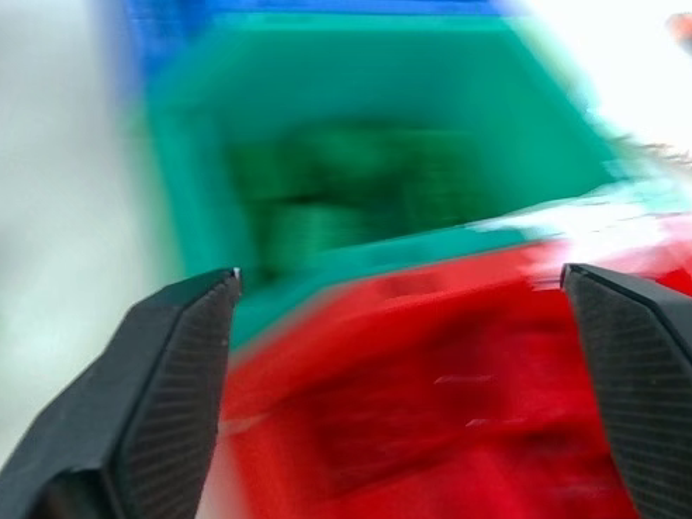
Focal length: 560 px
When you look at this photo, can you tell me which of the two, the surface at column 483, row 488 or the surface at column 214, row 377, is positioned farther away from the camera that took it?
The surface at column 483, row 488, by depth.
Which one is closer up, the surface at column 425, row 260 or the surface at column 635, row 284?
The surface at column 635, row 284 is the nearer one.
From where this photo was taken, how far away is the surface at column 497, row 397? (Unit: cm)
About 17.7 cm.
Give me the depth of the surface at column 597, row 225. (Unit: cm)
The surface at column 597, row 225 sits about 18.8 cm away.
